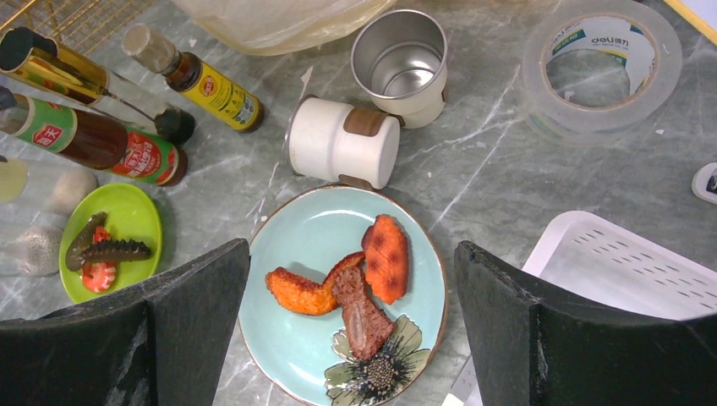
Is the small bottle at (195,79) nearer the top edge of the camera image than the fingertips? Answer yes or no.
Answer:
Yes.
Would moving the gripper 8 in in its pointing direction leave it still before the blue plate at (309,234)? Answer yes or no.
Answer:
no
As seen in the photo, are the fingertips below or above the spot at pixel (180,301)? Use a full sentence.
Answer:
The fingertips appear above the spot at pixel (180,301) in the photo.
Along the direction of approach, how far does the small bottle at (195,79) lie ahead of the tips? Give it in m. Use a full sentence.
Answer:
Looking down the gripper's axis, the fingertips are behind the small bottle at (195,79) by 0.203 m.
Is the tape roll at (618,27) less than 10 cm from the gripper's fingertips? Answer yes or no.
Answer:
no
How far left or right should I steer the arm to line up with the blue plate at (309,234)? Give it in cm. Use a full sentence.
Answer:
To line the gripper up with the blue plate at (309,234), it needs to move 4.9 cm to the left.
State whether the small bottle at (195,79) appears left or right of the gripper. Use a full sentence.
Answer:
Aligning the TCP with the small bottle at (195,79) requires a shift to the left.
